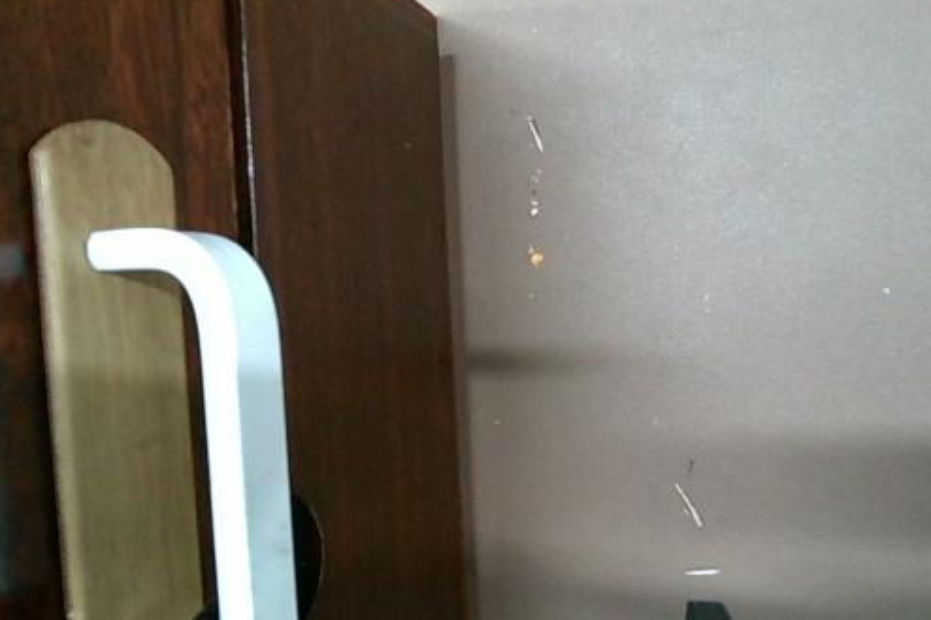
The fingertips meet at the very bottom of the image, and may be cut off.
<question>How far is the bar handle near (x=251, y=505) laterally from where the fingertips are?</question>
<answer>left 1.5 in</answer>
